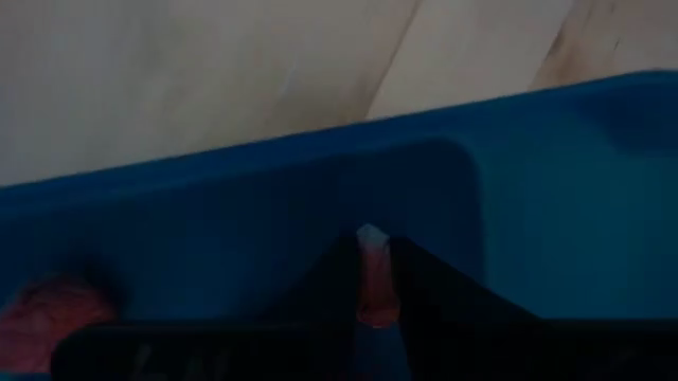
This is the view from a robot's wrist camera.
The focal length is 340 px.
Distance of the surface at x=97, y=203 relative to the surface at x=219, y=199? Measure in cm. 3.6
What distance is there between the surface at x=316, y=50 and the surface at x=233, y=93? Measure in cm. 2.9
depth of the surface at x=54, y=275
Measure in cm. 10.5
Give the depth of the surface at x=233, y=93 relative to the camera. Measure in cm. 10.7
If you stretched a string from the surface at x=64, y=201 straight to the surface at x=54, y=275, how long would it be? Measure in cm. 2.4
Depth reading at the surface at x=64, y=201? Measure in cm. 10.3
